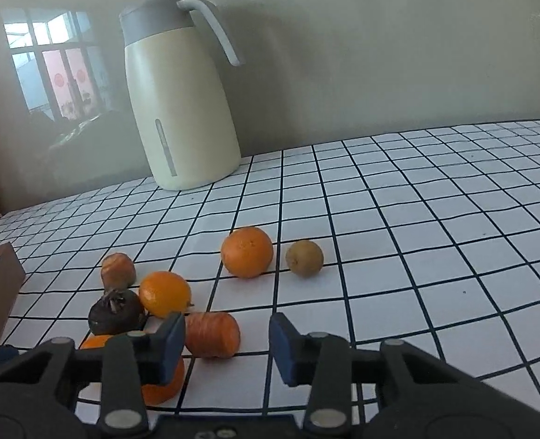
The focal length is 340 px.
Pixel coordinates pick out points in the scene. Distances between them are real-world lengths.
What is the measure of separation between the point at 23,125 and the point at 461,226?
30.30 inches

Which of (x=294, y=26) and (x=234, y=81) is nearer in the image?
(x=294, y=26)

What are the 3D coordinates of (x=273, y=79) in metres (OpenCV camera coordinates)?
(0.009, -0.226, 0.532)

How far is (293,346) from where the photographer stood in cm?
9.5

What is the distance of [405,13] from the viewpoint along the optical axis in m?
0.466

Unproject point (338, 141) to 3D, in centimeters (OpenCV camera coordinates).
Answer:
(10.9, -12.3, 53.7)

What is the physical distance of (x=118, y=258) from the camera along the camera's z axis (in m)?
0.282

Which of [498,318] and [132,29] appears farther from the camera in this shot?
[132,29]

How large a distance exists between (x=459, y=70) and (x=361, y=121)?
0.208m

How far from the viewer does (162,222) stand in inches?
15.36

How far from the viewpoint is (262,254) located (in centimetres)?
25.1

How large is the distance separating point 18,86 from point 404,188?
720mm

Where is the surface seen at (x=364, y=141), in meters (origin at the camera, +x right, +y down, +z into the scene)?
(0.146, -0.118, 0.510)

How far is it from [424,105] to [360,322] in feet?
1.528

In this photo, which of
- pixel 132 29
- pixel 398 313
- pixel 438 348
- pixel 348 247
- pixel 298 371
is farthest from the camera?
pixel 132 29

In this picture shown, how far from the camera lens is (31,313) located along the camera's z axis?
265 mm

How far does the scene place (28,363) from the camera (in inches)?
2.61

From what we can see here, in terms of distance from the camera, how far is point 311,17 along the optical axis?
484 mm

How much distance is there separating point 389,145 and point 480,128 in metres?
0.183

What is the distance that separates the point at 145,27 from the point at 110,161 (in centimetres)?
30.1

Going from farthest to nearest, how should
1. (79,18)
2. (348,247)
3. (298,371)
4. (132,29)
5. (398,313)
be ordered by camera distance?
(79,18), (132,29), (348,247), (398,313), (298,371)

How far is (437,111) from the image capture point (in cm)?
53.1

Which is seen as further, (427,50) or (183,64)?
(427,50)
